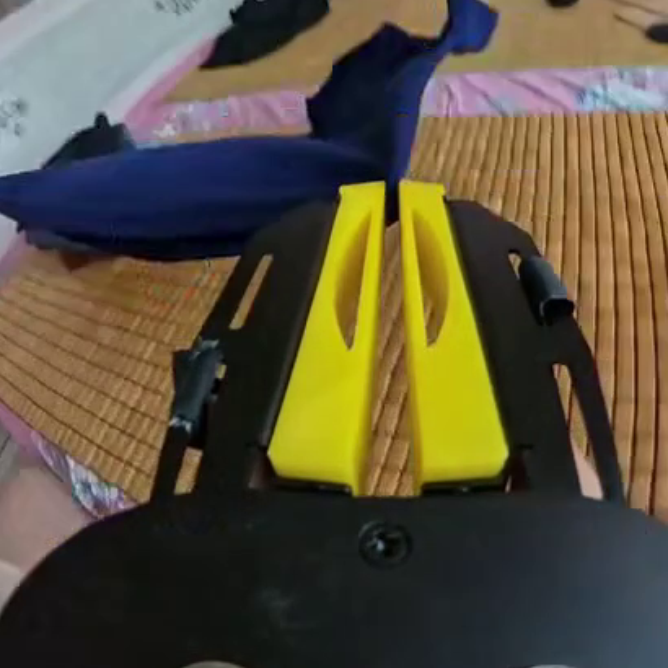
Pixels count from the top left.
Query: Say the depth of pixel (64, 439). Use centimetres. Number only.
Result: 65.3
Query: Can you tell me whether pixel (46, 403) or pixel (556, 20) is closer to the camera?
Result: pixel (46, 403)
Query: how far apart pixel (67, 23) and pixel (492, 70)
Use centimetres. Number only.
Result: 136.6
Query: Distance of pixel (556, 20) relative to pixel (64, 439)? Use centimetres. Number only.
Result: 141.3
